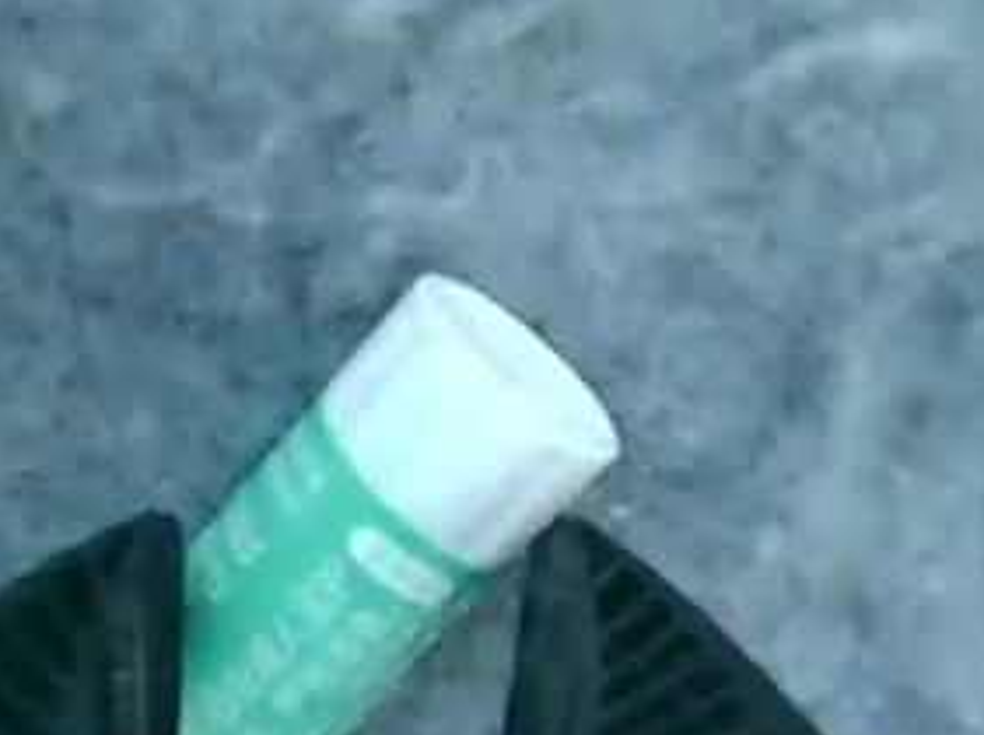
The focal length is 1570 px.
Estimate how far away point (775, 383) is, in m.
0.122
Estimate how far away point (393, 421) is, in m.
0.119
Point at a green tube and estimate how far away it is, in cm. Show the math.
Pixel: (327, 603)
Endpoints: (185, 569), (354, 727)
Span in pixels = √((354 - 185)² + (727 - 569)²) = 231 px
True span ≈ 1.8 cm
Distance = focal length · true span / span in pixels = 1570 · 1.8 / 231 = 12.2 cm
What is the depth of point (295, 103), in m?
0.128
